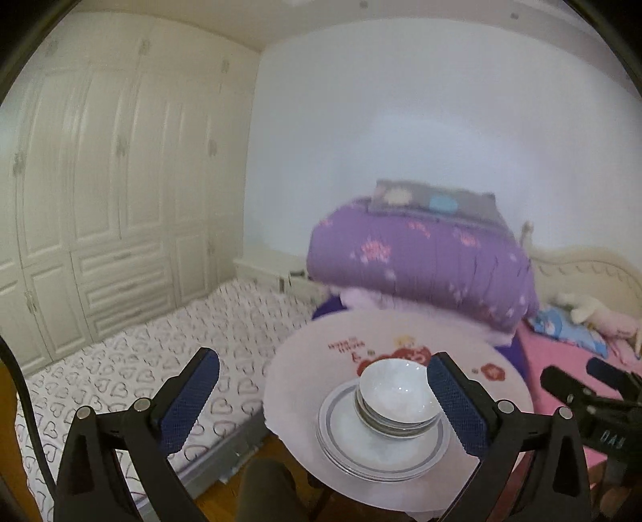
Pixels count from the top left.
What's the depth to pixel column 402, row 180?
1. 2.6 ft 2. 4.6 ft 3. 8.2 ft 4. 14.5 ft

2

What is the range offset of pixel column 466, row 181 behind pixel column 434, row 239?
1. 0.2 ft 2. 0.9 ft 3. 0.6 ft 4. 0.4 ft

2

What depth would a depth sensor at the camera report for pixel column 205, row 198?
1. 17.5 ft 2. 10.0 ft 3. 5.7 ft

3

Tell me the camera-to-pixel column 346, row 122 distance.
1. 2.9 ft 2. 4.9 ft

2

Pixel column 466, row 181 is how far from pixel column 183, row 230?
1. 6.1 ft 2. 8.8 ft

1

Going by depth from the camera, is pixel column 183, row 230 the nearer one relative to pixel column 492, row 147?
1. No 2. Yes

1

